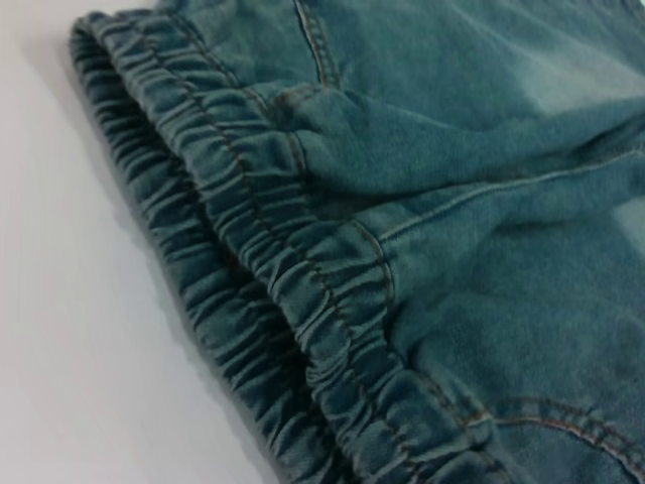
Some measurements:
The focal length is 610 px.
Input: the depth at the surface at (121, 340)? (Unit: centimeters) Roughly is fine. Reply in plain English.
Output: Measured from the camera, the surface at (121, 340) is 19 cm away.
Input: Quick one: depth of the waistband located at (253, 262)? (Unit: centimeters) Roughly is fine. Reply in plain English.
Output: The distance from the camera to the waistband located at (253, 262) is 20 cm.
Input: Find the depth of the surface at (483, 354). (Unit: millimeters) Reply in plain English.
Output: In camera coordinates, the surface at (483, 354) has a depth of 239 mm.
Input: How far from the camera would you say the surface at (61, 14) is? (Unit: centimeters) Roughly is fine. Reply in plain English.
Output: The z-distance from the camera to the surface at (61, 14) is 24 cm.
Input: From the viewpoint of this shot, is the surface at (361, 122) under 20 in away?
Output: yes
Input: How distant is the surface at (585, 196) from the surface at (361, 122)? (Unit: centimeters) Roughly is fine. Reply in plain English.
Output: The Euclidean distance from the surface at (361, 122) to the surface at (585, 196) measures 13 cm.
